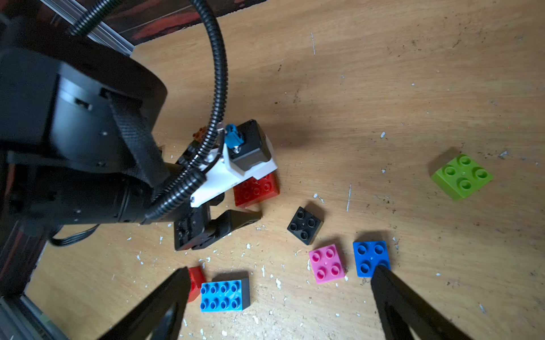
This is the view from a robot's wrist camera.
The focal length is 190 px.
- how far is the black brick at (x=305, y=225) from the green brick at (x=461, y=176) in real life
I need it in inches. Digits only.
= 6.3
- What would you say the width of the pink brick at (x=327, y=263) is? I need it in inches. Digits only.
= 1.2
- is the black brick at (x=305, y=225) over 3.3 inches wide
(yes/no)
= No
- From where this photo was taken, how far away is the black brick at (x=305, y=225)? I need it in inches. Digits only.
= 9.0
